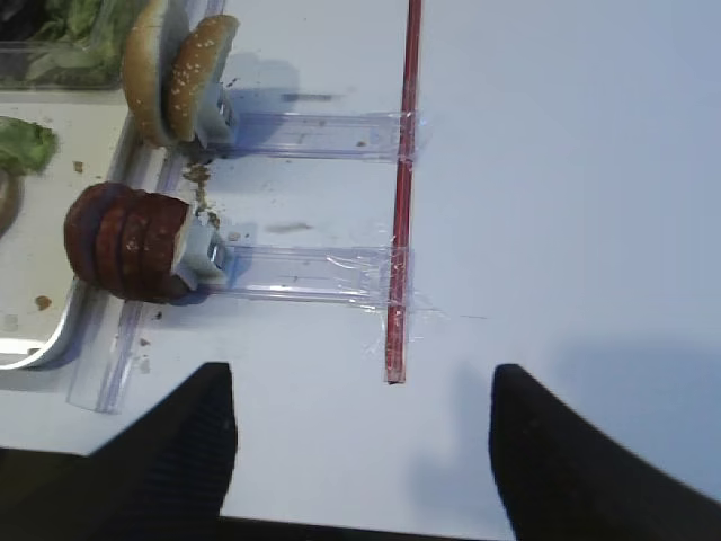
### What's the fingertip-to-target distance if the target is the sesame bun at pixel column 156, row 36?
27.1 cm

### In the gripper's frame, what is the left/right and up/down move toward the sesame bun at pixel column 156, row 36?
11.4 cm left, 7.3 cm up

